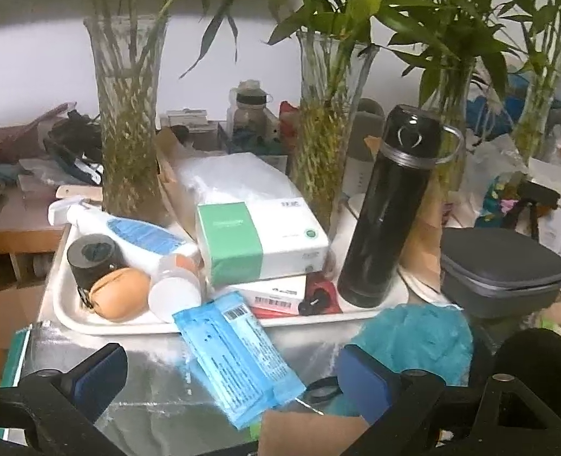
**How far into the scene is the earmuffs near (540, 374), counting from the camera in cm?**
32.4cm.

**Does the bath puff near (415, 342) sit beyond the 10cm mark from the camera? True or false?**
True.

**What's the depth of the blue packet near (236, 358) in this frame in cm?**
35.7cm.

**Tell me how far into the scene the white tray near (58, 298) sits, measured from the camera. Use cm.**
37.9cm.

